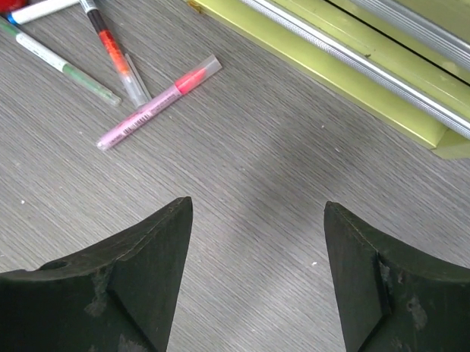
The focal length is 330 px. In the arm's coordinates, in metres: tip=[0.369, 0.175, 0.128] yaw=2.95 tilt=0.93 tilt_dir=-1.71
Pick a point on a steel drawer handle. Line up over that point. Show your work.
Steel drawer handle: pixel (259, 3)
Where the gripper would land: (268, 199)
Offset right in the image ≈ -0.002 m
Offset up in the image ≈ 0.117 m
Image right, in the arm's axes = (cos(yaw), sin(yaw)) = (cos(2.95), sin(2.95)) = (-0.982, 0.190)
Image up, in the arm's axes = (-sin(yaw), cos(yaw)) = (-0.190, -0.982)
Move = offset right × image right + offset up × image up = -0.002 × (-0.982, 0.190) + 0.117 × (-0.190, -0.982) = (-0.020, -0.115) m
New position = tip + move = (0.369, 0.175) + (-0.020, -0.115) = (0.349, 0.060) m
Length of the move = √((-0.020)² + (-0.115)²) = 0.117 m
Lined up to begin with (within 0.02 m)? 0.117 ≥ 0.02, so no
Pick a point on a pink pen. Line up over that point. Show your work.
Pink pen: pixel (209, 65)
Where the gripper would land: (268, 199)
Offset right in the image ≈ -0.046 m
Offset up in the image ≈ 0.104 m
Image right, in the arm's axes = (cos(yaw), sin(yaw)) = (cos(2.95), sin(2.95)) = (-0.982, 0.190)
Image up, in the arm's axes = (-sin(yaw), cos(yaw)) = (-0.190, -0.982)
Move = offset right × image right + offset up × image up = -0.046 × (-0.982, 0.190) + 0.104 × (-0.190, -0.982) = (0.025, -0.111) m
New position = tip + move = (0.369, 0.175) + (0.025, -0.111) = (0.394, 0.064) m
Length of the move = √(0.025² + (-0.111)²) = 0.114 m
Lined up to begin with (within 0.02 m)? 0.114 ≥ 0.02, so no
